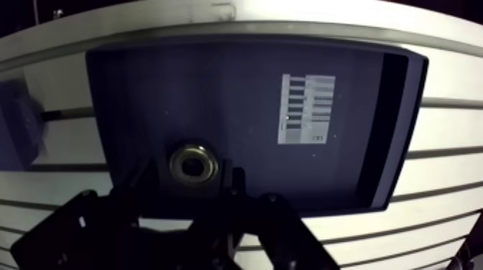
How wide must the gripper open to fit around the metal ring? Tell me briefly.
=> It measures about 34 mm.
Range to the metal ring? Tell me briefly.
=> About 185 mm from the camera.
